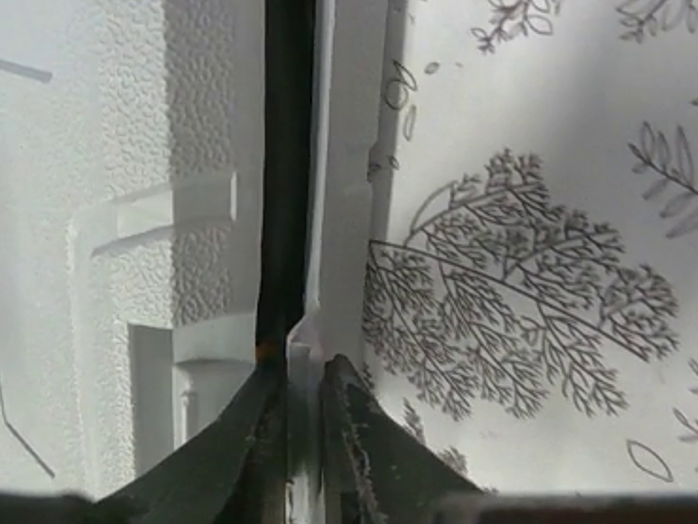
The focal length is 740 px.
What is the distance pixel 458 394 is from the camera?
161 mm

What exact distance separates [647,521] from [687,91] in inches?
4.00

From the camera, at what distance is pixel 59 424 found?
0.168 metres

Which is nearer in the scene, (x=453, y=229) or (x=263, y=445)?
(x=263, y=445)

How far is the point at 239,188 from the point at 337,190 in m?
0.024

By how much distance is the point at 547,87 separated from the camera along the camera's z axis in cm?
13.3

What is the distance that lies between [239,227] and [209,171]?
12mm

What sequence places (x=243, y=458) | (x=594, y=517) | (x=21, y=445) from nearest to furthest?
(x=594, y=517), (x=243, y=458), (x=21, y=445)

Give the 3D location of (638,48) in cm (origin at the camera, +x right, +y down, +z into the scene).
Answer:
(4.6, -3.4, 12.2)

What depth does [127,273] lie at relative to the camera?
128 millimetres

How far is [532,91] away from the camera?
0.441 feet

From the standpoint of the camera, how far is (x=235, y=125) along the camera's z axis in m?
0.119

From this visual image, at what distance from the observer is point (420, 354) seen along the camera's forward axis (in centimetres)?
16.4

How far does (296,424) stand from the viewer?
0.130 m

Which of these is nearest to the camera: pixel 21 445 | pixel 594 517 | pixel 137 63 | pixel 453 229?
pixel 594 517

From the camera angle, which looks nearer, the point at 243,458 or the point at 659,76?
the point at 243,458

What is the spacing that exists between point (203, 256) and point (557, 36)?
71 millimetres

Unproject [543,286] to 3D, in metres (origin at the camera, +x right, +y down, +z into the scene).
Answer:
(0.037, 0.005, 0.142)

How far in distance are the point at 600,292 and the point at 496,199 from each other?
2.6 centimetres

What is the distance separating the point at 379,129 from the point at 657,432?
0.079 m

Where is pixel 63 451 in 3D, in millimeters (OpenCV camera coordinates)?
(-68, 45, 170)

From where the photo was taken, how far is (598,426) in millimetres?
142

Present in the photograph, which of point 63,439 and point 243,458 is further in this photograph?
point 63,439
